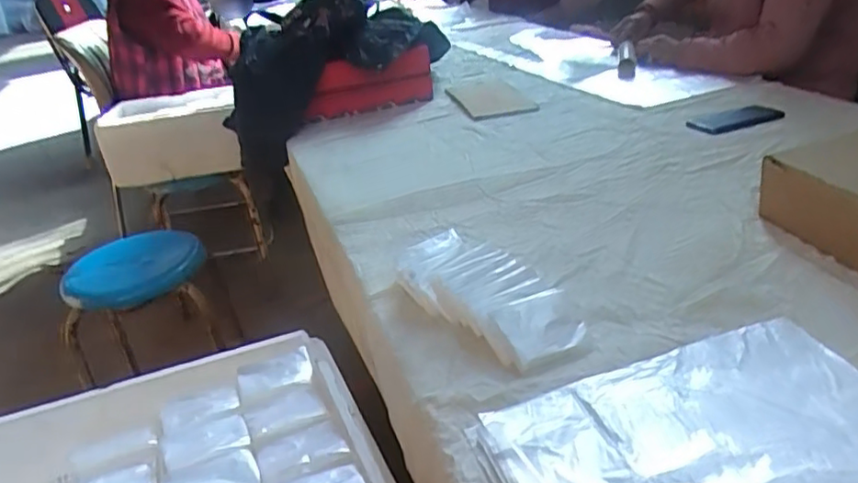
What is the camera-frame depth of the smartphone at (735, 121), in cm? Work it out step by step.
Edge pixels: (690, 128), (782, 111)
True size across the line of sight ≈ 15.2 cm
Size in the image = √((782 - 690)² + (128 - 111)²) = 94 px
Focal length ≈ 630 px
Distance = focal length × true size / size in the image = 630 × 15.2 / 94 = 101.9 cm
